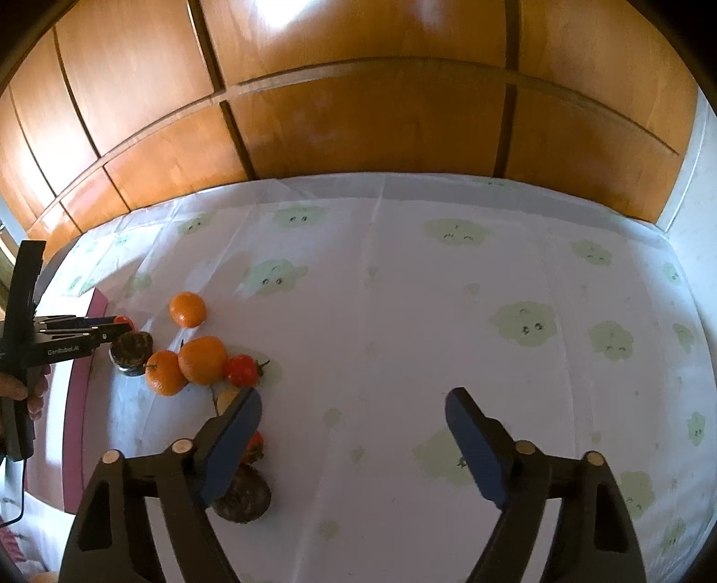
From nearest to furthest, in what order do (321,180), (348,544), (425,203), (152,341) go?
(348,544), (152,341), (425,203), (321,180)

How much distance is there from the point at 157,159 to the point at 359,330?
1.610ft

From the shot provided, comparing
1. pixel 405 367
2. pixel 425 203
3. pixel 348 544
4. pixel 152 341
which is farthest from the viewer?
pixel 425 203

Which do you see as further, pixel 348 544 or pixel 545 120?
pixel 545 120

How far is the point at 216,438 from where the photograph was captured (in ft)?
0.23

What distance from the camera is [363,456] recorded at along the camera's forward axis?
0.525 feet

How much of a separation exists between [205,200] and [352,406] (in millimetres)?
387

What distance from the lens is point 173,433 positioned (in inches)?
6.85

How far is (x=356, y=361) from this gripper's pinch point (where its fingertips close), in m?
0.07

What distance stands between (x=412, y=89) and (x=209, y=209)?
0.32 metres

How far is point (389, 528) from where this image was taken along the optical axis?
130mm

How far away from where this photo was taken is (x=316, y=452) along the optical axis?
0.16m

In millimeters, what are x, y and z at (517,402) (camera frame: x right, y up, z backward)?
(118, -64, -164)

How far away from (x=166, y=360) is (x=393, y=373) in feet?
0.58

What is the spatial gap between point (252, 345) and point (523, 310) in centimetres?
23.0

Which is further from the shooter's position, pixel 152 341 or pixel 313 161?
pixel 313 161

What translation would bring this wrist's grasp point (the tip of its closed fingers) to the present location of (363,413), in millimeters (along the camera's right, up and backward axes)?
(6, -31, -48)

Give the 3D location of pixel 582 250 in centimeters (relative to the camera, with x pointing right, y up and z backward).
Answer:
(26.8, 7.3, -23.1)

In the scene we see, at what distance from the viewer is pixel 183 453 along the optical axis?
6.3cm

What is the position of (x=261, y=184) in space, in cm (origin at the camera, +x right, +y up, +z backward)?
(-13.5, 19.1, -36.2)

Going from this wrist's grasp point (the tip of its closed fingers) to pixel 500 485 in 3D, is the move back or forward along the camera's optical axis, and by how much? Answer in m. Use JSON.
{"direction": "back", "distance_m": 0.072}

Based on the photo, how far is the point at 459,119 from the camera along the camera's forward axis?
265mm

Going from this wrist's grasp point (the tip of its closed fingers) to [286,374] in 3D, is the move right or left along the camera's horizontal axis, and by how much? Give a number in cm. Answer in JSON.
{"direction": "left", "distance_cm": 5.1}

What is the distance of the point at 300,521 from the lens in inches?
5.38

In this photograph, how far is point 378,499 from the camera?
143 millimetres

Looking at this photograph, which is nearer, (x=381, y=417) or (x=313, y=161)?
(x=381, y=417)

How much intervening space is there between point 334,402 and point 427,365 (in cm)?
7.1
